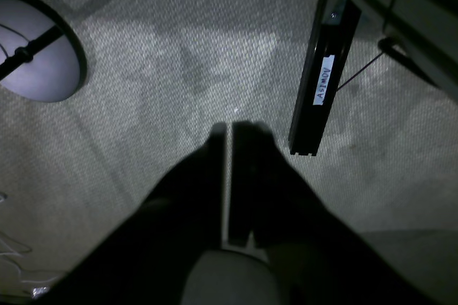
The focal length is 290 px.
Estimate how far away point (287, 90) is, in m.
0.640
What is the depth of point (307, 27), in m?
0.557
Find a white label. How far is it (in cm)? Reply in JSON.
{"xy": [324, 80], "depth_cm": 57.3}
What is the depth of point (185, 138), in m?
0.734
